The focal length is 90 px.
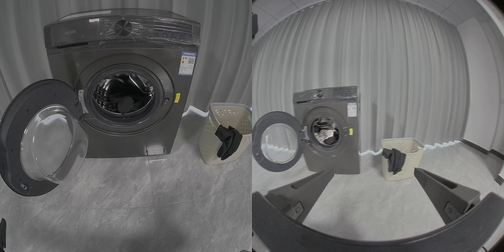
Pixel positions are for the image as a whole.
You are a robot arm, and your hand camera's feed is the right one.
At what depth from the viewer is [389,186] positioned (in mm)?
676

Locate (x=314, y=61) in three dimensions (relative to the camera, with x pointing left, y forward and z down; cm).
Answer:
(83.5, 78.8, -88.3)

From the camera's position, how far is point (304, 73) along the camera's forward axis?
777 mm

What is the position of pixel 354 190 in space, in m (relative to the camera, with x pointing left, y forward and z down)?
(0.195, 0.617, 0.563)

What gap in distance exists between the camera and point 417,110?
1150 mm

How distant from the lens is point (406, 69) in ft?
3.222

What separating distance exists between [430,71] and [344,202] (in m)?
1.810

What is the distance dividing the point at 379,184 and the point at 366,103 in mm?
919

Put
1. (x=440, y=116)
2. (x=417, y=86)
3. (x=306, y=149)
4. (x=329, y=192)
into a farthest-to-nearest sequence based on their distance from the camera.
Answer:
(x=440, y=116) → (x=417, y=86) → (x=306, y=149) → (x=329, y=192)

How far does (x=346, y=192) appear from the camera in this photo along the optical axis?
581 mm

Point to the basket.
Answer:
[411, 152]

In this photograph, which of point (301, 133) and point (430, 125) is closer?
point (301, 133)

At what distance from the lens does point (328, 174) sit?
0.254 feet

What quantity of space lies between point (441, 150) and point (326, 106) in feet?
5.781

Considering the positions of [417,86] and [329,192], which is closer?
[329,192]

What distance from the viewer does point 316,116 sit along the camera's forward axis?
59.7 centimetres

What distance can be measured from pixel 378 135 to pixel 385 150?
521 millimetres

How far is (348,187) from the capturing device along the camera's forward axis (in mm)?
638
